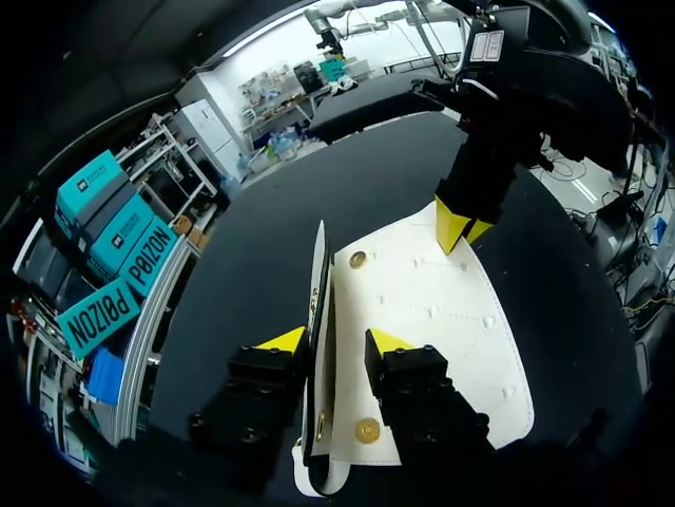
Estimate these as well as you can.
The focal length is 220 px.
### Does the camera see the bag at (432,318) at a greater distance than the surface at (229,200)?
No

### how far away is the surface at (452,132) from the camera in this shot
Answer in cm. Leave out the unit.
36.6

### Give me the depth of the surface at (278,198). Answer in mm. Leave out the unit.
492

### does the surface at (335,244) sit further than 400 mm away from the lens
No

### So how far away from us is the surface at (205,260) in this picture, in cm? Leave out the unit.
47.7

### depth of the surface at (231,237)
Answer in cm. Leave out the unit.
48.1

